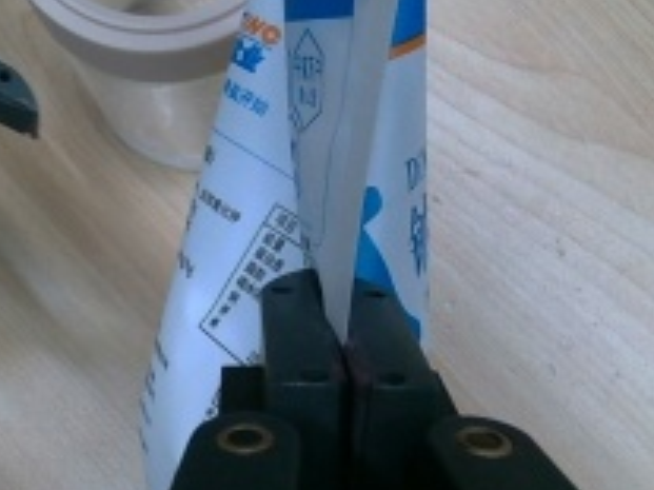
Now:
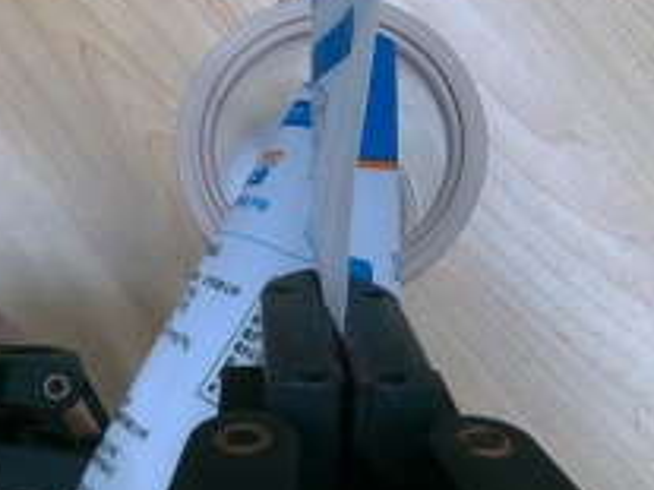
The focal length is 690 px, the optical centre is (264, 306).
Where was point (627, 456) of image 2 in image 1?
[554, 287]
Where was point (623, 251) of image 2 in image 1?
[523, 79]
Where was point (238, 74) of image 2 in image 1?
out of view
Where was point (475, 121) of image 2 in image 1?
out of view
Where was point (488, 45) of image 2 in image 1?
out of view
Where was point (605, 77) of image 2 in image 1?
out of view
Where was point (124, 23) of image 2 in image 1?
out of view
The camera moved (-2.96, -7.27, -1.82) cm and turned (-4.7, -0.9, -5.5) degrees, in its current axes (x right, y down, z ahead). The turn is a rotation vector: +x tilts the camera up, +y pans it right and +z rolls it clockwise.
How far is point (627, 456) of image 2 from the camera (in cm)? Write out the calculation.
In image 1: (554, 287)
Lens distortion: small
Without the rotation = (554, 287) rotated by (4.7, 0.9, 5.5) degrees = (571, 259)
Shift in y = 259 − 456 = -197 px
Pixels from centre = 259 − 306 = -47 px
Depth = (focal length × move down − pixels from centre × move ahead) / shift = (690 × (-7.27) − (-47) × (-1.82)) / (-197) = (-5016.3 − 85.54) / (-197) = -5101.84 / (-197) = 25.9 cm
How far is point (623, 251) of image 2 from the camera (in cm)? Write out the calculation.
In image 1: (523, 79)
Lens distortion: small
Without the rotation = (523, 79) rotated by (4.7, 0.9, 5.5) degrees = (568, 41)
Shift in y = 41 − 251 = -210 px
Pixels from centre = 41 − 306 = -265 px
Depth = (focal length × move down − pixels from centre × move ahead) / shift = (690 × (-7.27) − (-265) × (-1.82)) / (-210) = (-5016.3 − 482.3) / (-210) = -5498.6 / (-210) = 26.2 cm
